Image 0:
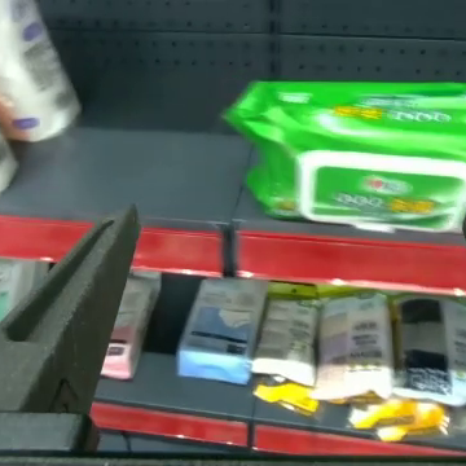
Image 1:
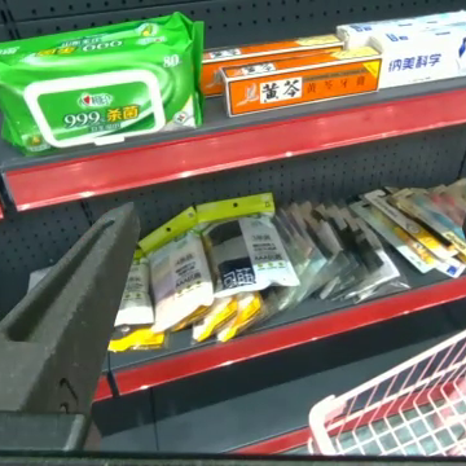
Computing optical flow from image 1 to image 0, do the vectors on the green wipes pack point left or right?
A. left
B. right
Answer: B
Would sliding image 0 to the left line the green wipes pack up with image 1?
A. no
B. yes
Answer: B
